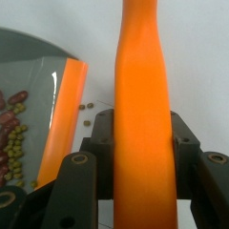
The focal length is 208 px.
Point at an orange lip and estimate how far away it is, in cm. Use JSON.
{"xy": [65, 118], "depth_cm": 14.8}
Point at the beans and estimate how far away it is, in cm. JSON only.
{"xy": [3, 138], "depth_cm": 14.2}
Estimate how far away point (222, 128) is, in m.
0.159
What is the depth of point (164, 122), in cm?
8.3
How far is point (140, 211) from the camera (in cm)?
7.0
